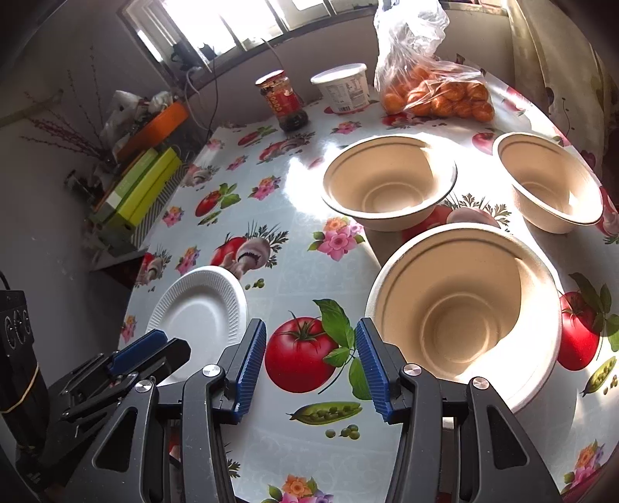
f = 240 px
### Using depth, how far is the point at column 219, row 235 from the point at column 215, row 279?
roughly 10.9 centimeters

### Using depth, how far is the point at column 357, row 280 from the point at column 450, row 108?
roughly 32.1 centimeters

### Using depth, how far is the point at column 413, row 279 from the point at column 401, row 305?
roughly 2.0 centimeters

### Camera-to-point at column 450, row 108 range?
roughly 26.7 centimeters

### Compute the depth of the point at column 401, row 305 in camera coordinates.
roughly 15.2 centimeters

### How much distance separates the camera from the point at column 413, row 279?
roughly 15.5 centimeters

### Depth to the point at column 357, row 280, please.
roughly 20.8 centimeters

